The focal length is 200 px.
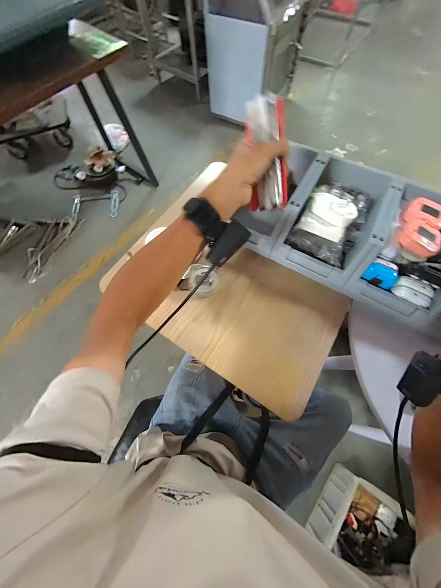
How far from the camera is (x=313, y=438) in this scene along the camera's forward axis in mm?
520

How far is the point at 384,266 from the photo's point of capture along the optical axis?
14.08 inches

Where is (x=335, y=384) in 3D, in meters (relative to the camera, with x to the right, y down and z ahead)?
(0.494, 0.388, 0.838)

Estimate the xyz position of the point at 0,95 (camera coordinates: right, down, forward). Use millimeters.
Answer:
(-879, -789, 783)

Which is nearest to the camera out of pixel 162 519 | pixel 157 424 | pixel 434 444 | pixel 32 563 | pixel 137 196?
pixel 32 563

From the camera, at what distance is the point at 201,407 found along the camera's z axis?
0.515 metres

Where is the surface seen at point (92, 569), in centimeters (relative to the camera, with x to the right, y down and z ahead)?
(-8.5, 18.4, 13.0)

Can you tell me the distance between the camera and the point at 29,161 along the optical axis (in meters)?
1.773

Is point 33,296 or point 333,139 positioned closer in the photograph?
point 33,296

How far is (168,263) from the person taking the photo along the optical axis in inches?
10.39

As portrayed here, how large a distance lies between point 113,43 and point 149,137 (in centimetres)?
51.5

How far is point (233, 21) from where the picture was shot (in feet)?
4.384

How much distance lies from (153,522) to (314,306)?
1.289 feet

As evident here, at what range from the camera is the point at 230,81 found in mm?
1570

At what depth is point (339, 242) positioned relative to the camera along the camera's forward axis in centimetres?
38.3

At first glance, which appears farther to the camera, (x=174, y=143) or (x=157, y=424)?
(x=174, y=143)

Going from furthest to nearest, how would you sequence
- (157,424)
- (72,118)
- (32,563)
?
(72,118) → (157,424) → (32,563)

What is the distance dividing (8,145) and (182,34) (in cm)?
172.3

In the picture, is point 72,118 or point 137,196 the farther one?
point 72,118

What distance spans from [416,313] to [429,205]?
214mm

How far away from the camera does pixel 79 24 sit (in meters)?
0.852

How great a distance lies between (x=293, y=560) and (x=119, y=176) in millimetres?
2013

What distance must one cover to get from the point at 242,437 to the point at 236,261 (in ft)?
1.440
